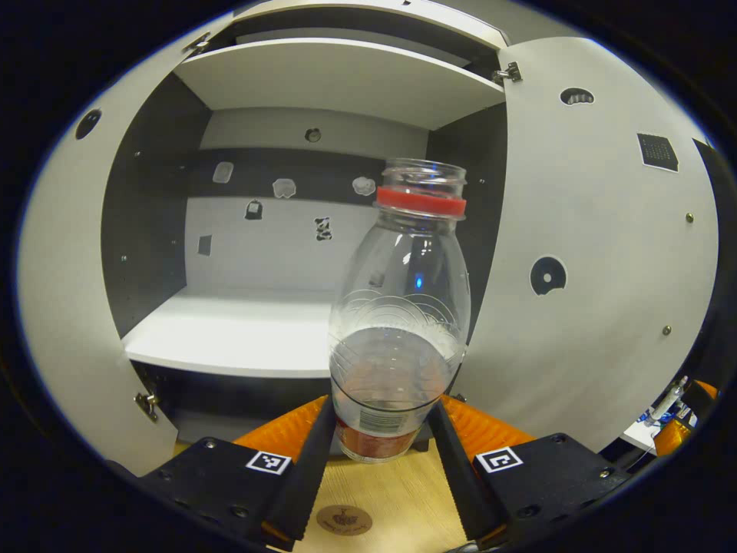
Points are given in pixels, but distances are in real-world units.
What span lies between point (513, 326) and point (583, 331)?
9.1 cm

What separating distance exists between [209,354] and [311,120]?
507 mm

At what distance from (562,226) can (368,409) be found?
0.787 ft

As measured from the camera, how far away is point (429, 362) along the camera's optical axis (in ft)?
0.265

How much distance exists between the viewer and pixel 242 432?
28.2 centimetres

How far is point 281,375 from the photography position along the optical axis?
0.238 meters

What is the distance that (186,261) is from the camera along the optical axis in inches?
16.87

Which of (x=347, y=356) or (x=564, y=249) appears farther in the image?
(x=564, y=249)

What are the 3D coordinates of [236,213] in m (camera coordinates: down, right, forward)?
(-0.146, -0.272, 0.439)

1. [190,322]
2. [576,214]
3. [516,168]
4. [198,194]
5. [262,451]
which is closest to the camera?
[262,451]

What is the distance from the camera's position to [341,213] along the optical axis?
1.628ft

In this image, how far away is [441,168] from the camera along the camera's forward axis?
0.068 m

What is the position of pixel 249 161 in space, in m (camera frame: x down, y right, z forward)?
(-0.264, -0.245, 0.409)

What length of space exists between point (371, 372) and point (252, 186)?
1.598 feet

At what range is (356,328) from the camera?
0.084m

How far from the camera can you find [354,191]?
1.592ft

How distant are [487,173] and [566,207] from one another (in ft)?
0.536

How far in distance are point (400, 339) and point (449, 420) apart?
7.1cm

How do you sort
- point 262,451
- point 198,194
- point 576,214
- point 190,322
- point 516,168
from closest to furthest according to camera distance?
1. point 262,451
2. point 576,214
3. point 516,168
4. point 190,322
5. point 198,194

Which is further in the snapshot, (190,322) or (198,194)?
(198,194)

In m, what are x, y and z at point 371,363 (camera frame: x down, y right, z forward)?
(0.035, 0.001, 0.083)

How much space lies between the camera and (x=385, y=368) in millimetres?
82

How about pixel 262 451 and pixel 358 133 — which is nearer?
pixel 262 451
